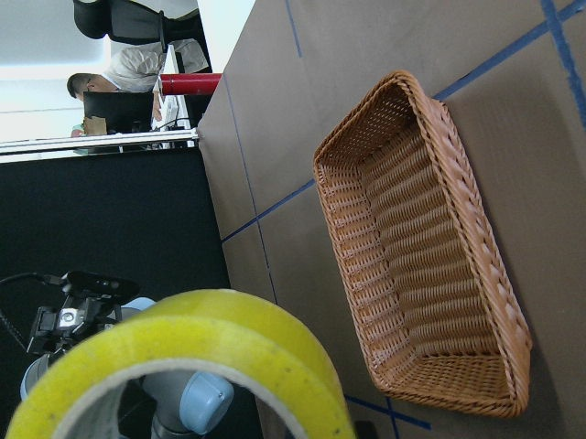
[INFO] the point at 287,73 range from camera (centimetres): 78.7
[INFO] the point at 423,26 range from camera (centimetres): 47.2
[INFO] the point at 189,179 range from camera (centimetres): 145.1
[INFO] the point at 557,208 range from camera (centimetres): 36.7
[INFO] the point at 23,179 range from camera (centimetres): 126.7
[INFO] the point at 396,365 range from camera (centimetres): 56.4
